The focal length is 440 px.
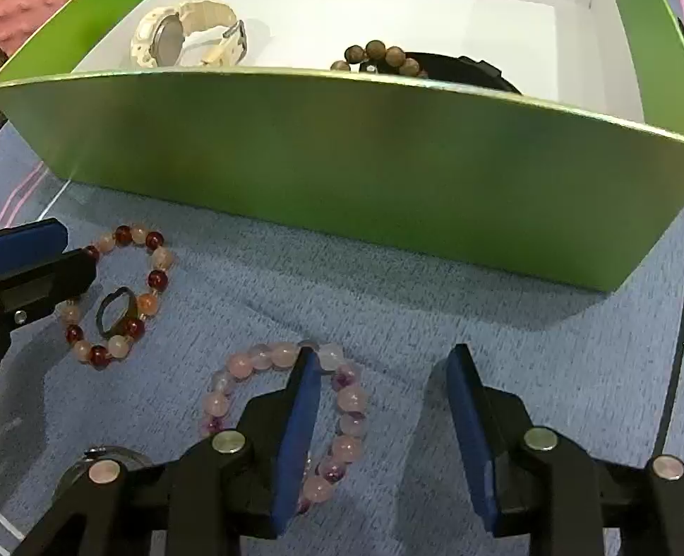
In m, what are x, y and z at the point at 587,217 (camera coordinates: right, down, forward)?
(0.063, -0.015, 0.099)

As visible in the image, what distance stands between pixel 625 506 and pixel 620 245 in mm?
73

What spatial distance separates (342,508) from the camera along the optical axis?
4.50 inches

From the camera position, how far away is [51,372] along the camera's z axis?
149mm

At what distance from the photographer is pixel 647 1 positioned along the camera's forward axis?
0.344 ft

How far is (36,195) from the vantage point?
0.201 meters

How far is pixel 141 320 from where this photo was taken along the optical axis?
15.0cm

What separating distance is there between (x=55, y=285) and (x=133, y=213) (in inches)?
2.26

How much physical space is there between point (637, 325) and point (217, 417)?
0.142 m

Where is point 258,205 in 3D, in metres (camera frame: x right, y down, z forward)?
(-0.030, -0.026, 0.153)

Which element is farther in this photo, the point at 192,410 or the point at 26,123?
the point at 26,123

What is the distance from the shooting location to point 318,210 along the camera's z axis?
142 mm

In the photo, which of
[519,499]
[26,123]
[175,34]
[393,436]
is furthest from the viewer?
[175,34]

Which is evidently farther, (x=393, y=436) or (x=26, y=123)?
(x=26, y=123)

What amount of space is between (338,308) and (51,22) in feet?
0.678

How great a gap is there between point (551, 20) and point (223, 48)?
0.186 metres

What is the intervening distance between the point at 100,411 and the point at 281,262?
0.090m

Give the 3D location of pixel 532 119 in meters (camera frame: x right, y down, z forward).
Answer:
(0.039, -0.032, 0.079)

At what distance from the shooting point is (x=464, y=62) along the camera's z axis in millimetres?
151

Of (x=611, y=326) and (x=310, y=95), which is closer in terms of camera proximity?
(x=310, y=95)

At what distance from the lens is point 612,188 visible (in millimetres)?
87

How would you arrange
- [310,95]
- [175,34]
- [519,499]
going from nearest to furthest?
[519,499] → [310,95] → [175,34]

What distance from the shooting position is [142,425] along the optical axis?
0.135 metres
